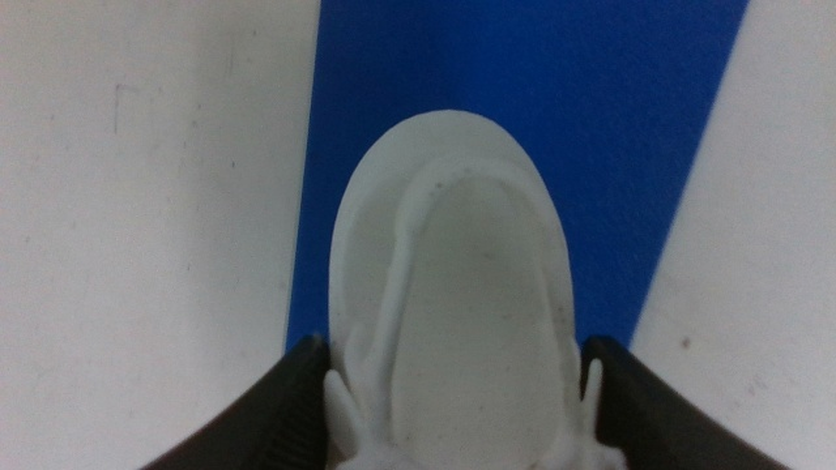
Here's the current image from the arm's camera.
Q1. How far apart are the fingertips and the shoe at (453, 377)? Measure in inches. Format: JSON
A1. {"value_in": 0.3}

